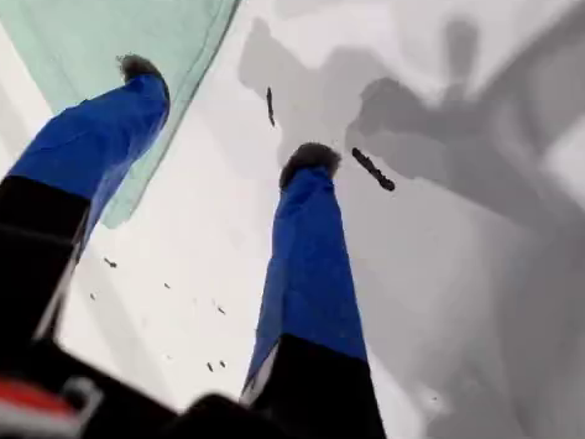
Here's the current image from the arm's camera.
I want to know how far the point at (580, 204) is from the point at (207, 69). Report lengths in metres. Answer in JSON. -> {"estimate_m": 0.116}
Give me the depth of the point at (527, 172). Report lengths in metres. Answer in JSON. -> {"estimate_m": 0.132}
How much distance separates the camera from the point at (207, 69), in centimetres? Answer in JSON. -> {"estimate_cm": 19.1}
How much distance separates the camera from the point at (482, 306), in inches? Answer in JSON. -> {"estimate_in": 6.1}
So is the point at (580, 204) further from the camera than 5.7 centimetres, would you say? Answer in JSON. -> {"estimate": true}
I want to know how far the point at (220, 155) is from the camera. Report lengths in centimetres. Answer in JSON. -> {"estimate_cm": 20.6}
